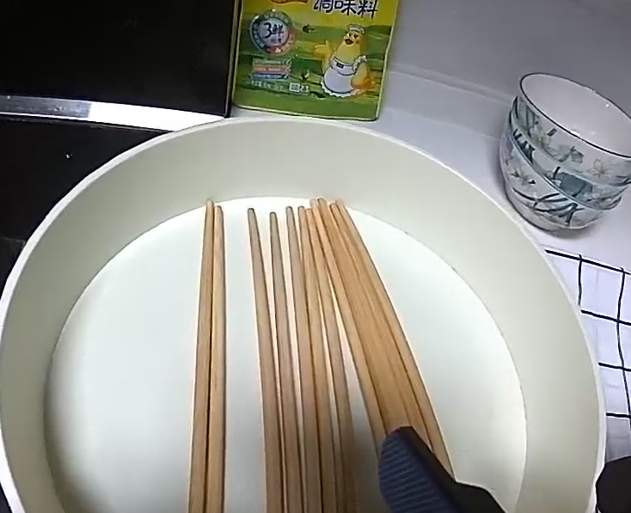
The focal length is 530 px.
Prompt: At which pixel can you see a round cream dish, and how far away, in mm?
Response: (x=564, y=326), 271 millimeters

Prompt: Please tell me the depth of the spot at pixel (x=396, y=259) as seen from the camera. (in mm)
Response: About 331 millimeters

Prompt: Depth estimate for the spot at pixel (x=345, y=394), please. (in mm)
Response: About 266 millimeters

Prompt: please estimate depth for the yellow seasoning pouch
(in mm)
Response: About 391 millimeters

